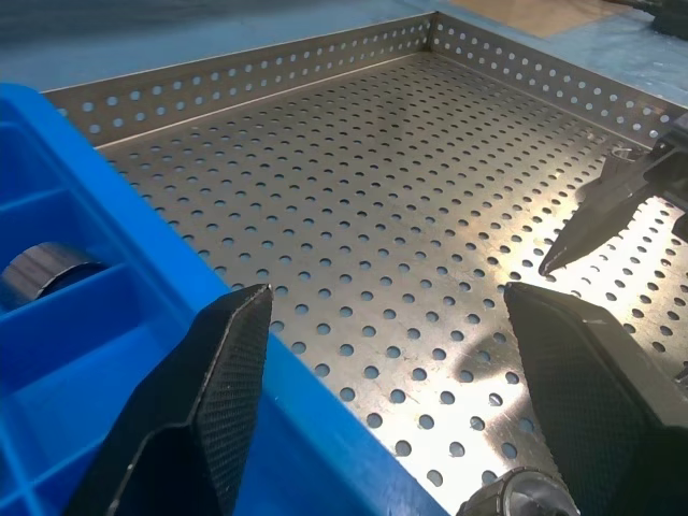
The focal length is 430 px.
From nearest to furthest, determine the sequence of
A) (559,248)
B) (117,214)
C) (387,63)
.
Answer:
(117,214) < (559,248) < (387,63)

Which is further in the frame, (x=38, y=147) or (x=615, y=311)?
(x=615, y=311)

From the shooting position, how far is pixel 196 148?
283 mm

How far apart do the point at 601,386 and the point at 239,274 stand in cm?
16.9

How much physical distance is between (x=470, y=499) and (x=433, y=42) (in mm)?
458

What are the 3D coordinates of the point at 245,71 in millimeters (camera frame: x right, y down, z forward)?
(-81, -146, 329)

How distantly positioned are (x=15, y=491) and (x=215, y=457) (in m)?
0.079

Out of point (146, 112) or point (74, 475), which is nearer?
point (74, 475)

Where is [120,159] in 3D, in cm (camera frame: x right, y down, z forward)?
(-14.5, -6.2, 26.5)

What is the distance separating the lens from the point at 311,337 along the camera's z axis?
186mm

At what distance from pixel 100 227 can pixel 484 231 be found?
0.202 m

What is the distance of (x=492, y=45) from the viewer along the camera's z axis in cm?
42.6

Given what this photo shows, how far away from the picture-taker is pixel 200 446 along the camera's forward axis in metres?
0.060

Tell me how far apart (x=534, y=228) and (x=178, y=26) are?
40.3 cm

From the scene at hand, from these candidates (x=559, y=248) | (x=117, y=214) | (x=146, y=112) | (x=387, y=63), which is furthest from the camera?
(x=387, y=63)

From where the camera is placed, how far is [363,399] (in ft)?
0.559

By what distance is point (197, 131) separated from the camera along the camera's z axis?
299 mm

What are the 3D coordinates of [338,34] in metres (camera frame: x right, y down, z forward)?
(-0.009, -0.200, 0.377)

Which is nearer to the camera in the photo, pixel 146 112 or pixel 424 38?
pixel 146 112

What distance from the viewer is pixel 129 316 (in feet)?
0.543

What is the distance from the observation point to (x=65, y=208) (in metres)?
0.176

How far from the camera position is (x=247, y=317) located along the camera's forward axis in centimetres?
8.5

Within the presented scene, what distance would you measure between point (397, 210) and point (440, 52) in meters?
0.294
